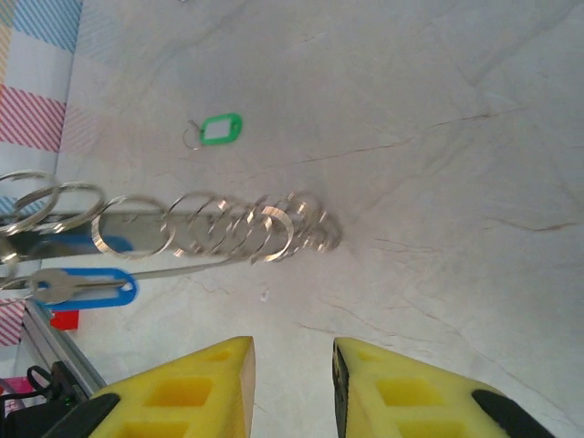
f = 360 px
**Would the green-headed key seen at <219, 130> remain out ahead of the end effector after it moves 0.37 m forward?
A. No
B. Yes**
A.

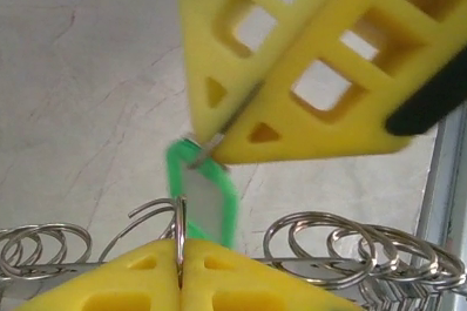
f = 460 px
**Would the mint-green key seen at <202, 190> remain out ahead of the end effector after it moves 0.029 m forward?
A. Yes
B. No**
B.

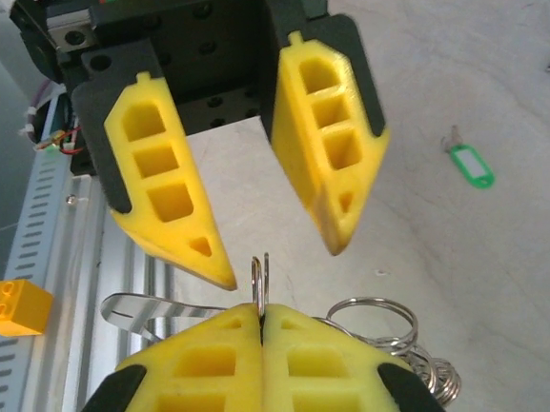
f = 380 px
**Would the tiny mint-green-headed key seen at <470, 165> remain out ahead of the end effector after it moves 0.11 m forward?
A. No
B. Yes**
B.

